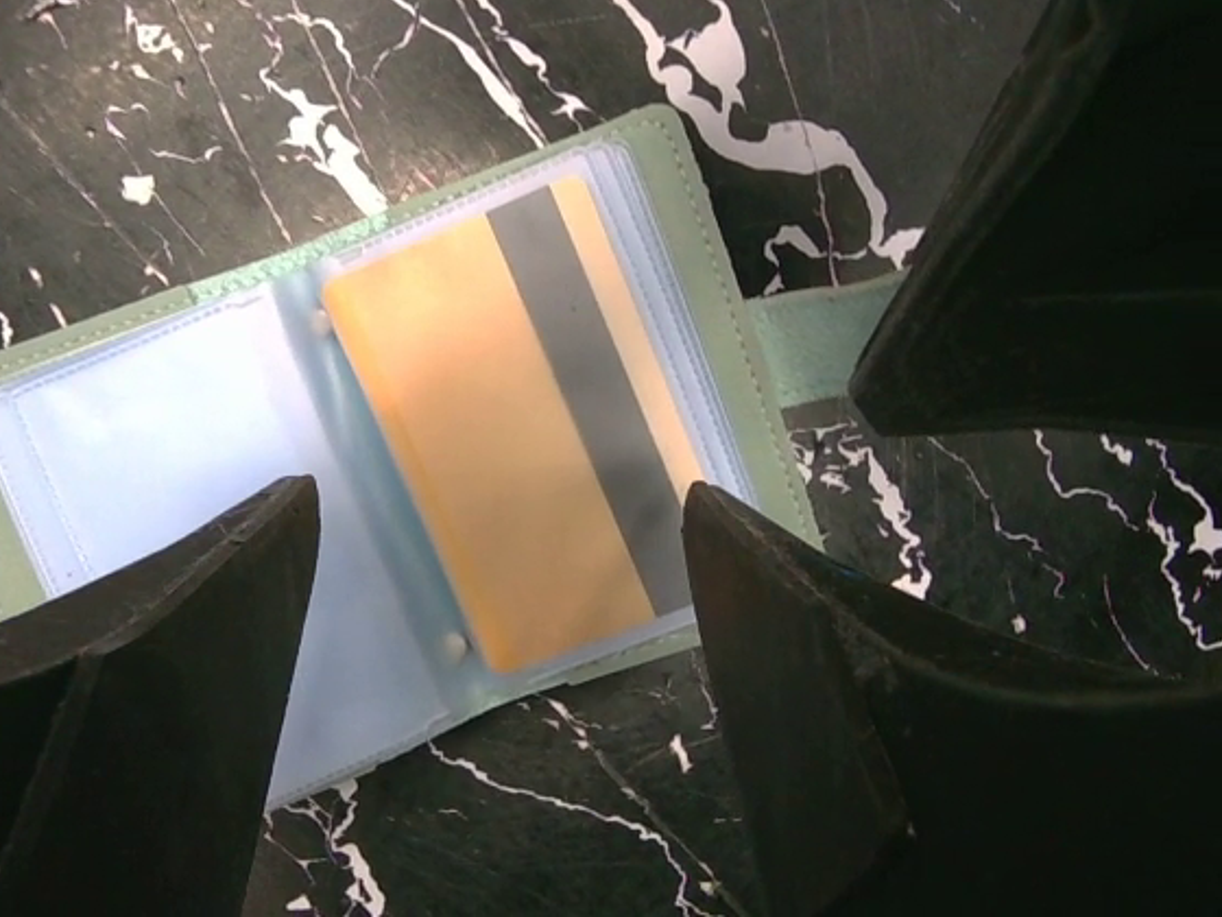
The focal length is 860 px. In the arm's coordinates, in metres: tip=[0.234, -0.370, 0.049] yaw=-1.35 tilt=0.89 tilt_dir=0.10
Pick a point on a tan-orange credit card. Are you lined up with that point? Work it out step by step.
Tan-orange credit card: pixel (494, 337)
Going straight down, the gripper lands at: (486, 494)
Gap right in the picture ≈ 0.000 m
Gap up in the picture ≈ 0.030 m
Picture right, in the arm's axes = (cos(yaw), sin(yaw)) = (cos(-1.35), sin(-1.35)) = (0.219, -0.976)
Picture up, in the arm's axes = (-sin(yaw), cos(yaw)) = (0.976, 0.219)
Move = gap right × picture right + gap up × picture up = 0.000 × (0.219, -0.976) + 0.030 × (0.976, 0.219) = (0.029, 0.007) m
Goal = tip + move = (0.234, -0.370) + (0.029, 0.007) = (0.263, -0.363) m
Distance to move = √(0.029² + 0.007²) = 0.030 m
Lined up (within 0.02 m)? 0.030 ≥ 0.02, so no
